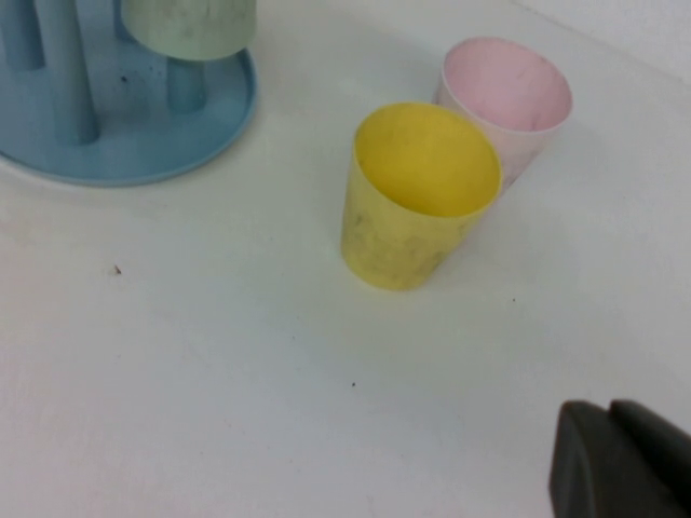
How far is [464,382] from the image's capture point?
1.153 ft

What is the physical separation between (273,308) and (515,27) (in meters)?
0.34

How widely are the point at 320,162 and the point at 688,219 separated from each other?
25.9 cm

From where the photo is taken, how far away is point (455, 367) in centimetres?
35.5

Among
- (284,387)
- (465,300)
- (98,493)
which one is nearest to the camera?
(98,493)

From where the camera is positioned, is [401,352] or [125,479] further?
[401,352]

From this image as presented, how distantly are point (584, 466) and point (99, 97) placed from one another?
38.3 centimetres

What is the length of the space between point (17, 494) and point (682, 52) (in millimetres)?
558

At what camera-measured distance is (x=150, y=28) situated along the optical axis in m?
0.34

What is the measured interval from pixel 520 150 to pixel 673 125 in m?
0.23

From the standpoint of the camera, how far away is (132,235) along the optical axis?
0.36 m

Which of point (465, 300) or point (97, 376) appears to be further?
point (465, 300)

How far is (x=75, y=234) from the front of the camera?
352 millimetres

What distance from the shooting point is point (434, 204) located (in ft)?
1.23

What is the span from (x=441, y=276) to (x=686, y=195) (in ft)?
0.70

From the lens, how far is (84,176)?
0.37 meters

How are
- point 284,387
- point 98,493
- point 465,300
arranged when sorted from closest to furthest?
point 98,493, point 284,387, point 465,300

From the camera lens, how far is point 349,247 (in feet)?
1.18

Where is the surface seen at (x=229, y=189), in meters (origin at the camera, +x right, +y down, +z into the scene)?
(-0.068, -0.050, 0.391)

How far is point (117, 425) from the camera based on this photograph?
0.30 m

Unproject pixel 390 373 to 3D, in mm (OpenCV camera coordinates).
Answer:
(25, 53, 345)

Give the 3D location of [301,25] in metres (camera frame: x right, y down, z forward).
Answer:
(-0.031, -0.184, 0.489)
